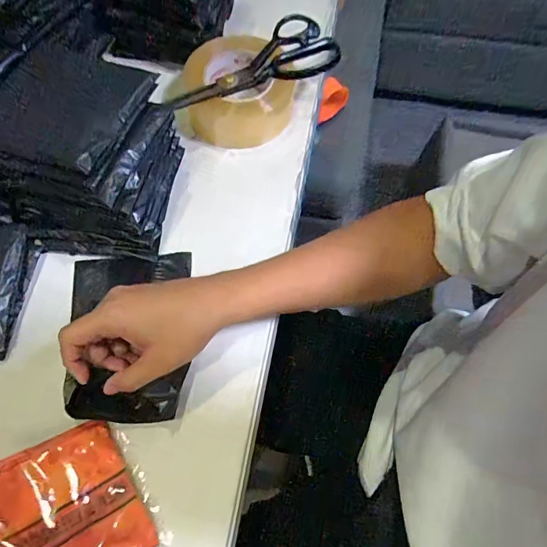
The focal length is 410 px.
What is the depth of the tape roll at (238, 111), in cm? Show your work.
Edge pixels: (170, 90), (296, 90)
True size ≈ 15.3 cm
Size in the image = 296 − 170 = 126 px
Distance = focal length × true size ÷ size in the image = 410 × 15.3 ÷ 126 = 49.8 cm
